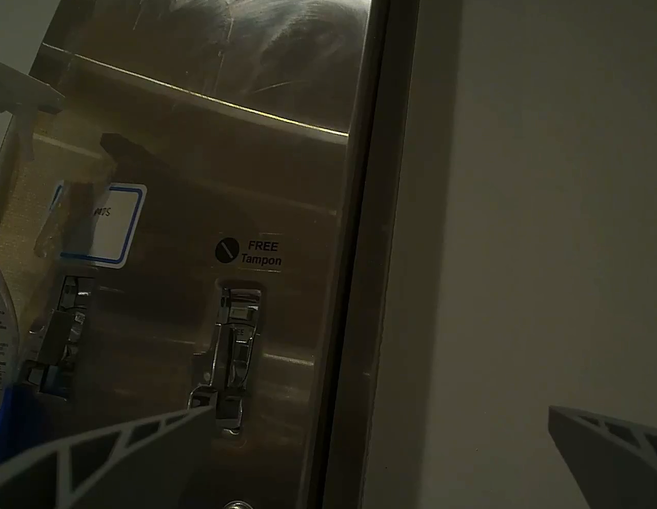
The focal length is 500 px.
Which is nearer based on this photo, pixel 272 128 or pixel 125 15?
pixel 272 128

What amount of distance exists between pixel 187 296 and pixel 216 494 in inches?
4.59

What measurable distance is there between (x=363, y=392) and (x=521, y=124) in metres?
0.213

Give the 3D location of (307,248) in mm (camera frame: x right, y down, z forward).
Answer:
(-13, -4, 295)

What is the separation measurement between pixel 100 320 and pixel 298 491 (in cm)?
16.9

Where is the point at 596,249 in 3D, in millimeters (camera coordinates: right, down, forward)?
(168, -4, 296)

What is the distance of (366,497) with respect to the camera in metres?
0.282

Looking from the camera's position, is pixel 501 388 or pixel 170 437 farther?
pixel 501 388

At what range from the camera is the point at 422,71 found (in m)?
0.374

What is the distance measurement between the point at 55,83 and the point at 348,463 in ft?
1.229

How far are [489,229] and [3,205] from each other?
36.3 centimetres

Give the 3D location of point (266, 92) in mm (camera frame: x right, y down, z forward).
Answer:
(-43, -109, 340)

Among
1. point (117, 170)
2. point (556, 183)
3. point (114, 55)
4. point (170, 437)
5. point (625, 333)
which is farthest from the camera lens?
point (114, 55)

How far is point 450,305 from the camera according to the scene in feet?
1.017

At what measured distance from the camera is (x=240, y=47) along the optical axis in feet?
1.178

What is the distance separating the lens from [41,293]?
1.128 feet

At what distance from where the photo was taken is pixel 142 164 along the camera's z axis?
351 millimetres

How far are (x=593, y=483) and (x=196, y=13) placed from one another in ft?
1.330

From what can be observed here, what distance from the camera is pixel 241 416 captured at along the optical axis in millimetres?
275

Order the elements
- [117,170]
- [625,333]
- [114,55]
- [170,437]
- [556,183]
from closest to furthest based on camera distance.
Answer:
[170,437], [625,333], [556,183], [117,170], [114,55]

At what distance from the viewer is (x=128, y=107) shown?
37.3cm

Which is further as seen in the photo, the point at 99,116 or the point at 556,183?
the point at 99,116

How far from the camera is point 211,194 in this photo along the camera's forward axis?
12.87 inches
